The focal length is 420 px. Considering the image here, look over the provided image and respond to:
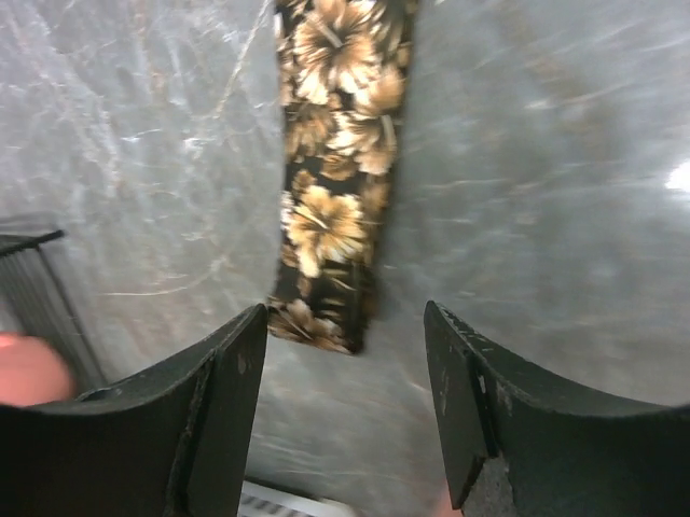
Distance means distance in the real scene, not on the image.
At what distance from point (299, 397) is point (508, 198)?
14.3 centimetres

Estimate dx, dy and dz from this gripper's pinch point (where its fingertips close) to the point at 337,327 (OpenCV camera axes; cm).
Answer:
(-0.3, 0.7, 1.2)

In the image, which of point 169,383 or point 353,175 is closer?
point 169,383

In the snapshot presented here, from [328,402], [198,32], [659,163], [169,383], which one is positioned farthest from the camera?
[328,402]

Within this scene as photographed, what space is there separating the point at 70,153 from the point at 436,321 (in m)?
0.223

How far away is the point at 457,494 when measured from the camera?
10.7 centimetres

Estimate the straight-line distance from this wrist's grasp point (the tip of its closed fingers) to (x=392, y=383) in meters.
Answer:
0.049

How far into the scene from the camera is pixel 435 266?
0.487 ft

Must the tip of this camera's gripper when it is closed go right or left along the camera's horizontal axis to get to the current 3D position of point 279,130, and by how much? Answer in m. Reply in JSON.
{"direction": "left", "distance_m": 0.025}

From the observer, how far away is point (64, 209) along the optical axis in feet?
0.849

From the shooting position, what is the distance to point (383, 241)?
0.155 meters

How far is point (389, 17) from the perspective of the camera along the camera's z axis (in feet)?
0.395

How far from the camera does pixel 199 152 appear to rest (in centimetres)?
18.4

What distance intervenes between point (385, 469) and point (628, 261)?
0.143 metres

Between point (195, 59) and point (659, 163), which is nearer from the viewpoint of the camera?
point (659, 163)

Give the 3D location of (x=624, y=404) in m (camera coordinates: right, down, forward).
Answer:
(0.041, 0.022, 0.063)

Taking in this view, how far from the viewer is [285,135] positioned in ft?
0.482

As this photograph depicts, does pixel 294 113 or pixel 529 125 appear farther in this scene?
pixel 294 113

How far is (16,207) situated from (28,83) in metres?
0.101

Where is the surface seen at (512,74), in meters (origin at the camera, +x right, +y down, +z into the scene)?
(0.044, -0.051, 0.115)

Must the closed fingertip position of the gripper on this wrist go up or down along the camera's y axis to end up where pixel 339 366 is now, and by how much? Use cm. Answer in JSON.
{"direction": "down", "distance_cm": 2.9}

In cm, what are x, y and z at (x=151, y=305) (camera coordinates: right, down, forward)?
(-11.8, 2.7, 24.9)

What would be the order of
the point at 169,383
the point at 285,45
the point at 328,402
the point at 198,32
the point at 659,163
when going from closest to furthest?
the point at 169,383
the point at 659,163
the point at 285,45
the point at 198,32
the point at 328,402

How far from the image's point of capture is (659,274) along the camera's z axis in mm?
115

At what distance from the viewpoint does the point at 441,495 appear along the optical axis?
18.9 centimetres

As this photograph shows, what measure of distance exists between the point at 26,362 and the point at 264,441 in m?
0.201

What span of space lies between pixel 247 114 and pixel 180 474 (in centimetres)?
13.1
